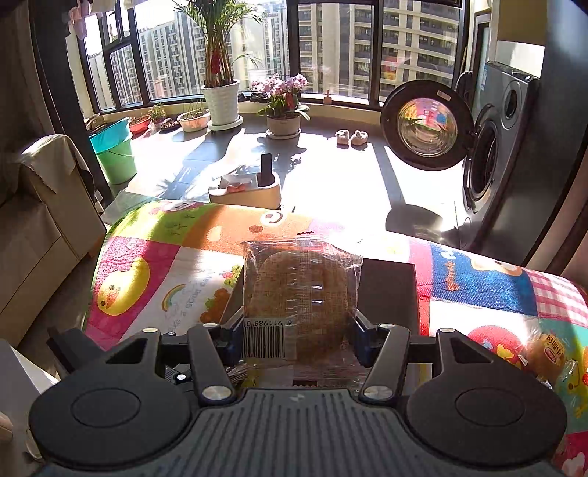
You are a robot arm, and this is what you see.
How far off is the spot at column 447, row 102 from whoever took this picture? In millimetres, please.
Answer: 1049
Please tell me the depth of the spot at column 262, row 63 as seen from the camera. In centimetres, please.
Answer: 201.1
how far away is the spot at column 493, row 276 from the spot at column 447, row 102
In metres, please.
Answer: 1.100
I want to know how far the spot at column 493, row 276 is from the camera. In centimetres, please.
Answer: 35.2
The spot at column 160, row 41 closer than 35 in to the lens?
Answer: No.
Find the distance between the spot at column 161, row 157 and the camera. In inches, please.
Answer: 76.4
